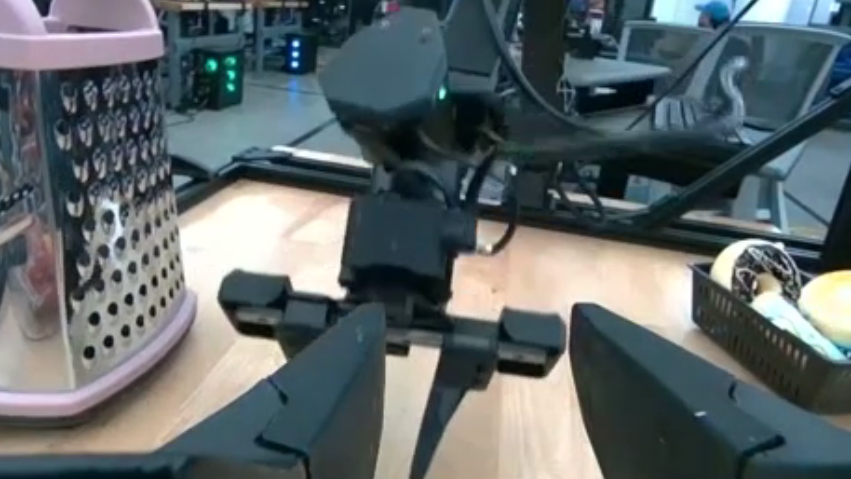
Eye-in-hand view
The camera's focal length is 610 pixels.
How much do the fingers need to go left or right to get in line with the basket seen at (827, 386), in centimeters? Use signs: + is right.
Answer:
27.0
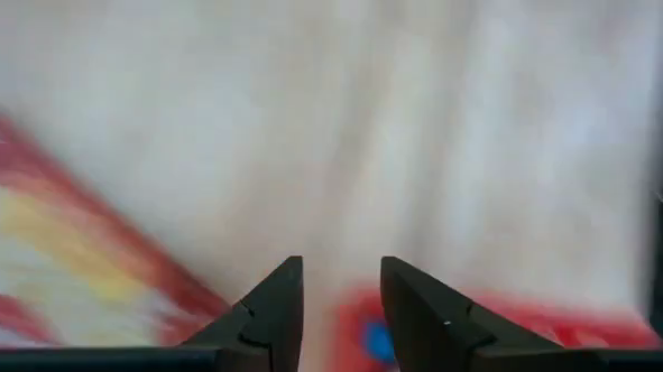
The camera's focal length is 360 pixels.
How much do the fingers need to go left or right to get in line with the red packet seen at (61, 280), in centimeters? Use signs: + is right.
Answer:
-10.6
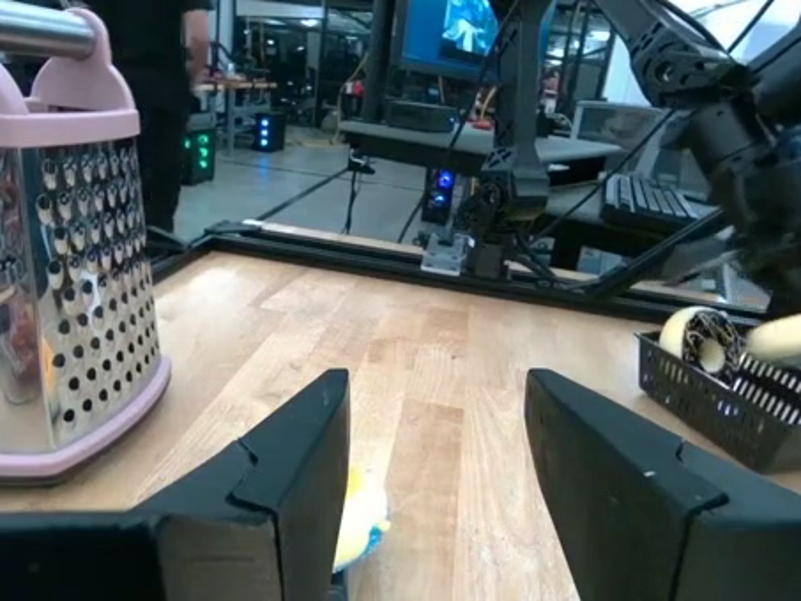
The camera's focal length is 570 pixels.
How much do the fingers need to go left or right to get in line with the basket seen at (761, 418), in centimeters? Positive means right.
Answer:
26.7
